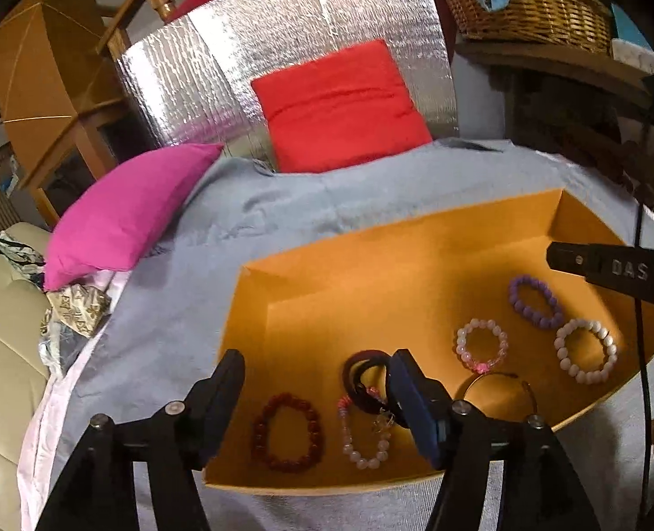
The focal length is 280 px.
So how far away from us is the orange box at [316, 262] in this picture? around 26.2 centimetres
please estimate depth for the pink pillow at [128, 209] around 33.3 centimetres
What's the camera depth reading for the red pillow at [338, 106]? around 61.4 centimetres
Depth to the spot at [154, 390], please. around 24.3 centimetres
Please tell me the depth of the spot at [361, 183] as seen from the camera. around 45.8 centimetres
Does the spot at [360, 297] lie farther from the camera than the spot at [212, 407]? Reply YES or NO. YES
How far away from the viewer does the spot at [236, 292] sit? around 23.4 centimetres
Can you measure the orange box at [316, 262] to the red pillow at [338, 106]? around 53.7 centimetres
